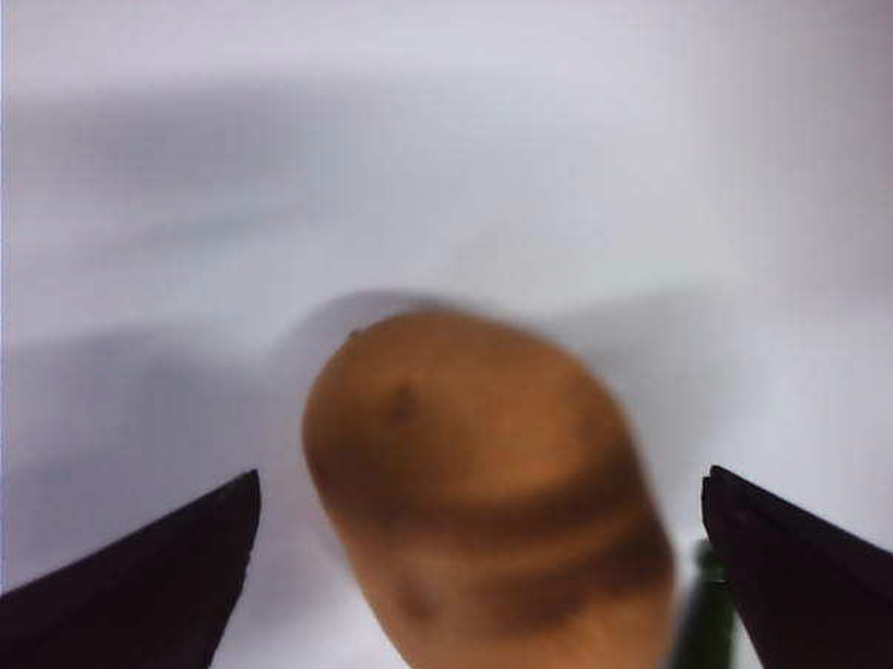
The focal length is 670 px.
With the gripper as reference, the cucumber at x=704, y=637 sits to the right.
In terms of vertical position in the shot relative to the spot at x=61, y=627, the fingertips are further up.
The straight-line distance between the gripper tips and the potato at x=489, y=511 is 0.01 metres.
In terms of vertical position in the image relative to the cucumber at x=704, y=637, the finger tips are further up.
